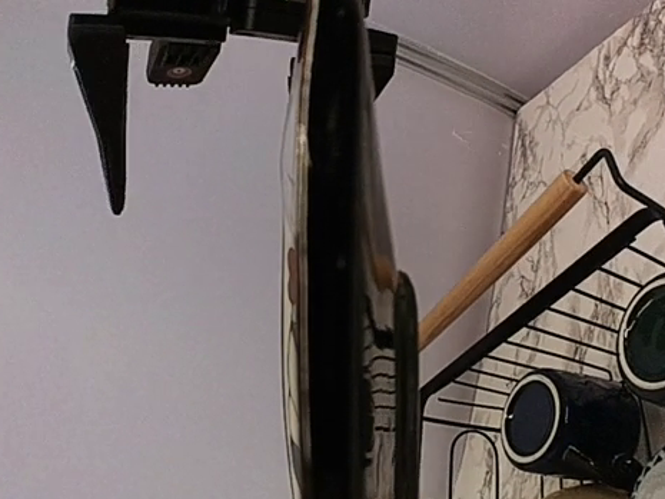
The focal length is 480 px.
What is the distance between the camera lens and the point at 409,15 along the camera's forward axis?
689 millimetres

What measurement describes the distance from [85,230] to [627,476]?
631 millimetres

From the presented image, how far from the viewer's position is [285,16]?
166 mm

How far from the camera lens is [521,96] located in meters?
0.79

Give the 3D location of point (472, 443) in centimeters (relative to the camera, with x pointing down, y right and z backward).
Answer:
(25.4, 18.0, -57.6)

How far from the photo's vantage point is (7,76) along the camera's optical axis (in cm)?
57.6

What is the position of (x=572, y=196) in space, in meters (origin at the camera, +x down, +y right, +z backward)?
(-0.030, 0.131, -0.240)

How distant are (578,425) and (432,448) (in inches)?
13.36

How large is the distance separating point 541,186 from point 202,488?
59.3cm

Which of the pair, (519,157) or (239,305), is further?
(519,157)

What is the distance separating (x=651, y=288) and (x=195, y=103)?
1.978 ft

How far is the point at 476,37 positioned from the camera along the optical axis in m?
0.69

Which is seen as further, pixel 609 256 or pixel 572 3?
pixel 572 3

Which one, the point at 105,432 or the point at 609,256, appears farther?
the point at 105,432

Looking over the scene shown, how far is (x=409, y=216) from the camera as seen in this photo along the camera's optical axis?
690mm

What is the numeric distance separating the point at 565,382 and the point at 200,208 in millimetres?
478

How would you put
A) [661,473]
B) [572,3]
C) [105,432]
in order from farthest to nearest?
[572,3] > [105,432] > [661,473]

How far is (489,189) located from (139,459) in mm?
637

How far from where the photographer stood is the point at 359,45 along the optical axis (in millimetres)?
52

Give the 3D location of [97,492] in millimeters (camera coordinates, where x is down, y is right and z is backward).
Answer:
(285, -289, -484)

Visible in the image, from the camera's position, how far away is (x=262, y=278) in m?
0.61

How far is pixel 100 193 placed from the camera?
0.58 m

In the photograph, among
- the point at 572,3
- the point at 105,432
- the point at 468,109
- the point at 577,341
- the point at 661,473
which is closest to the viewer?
the point at 661,473
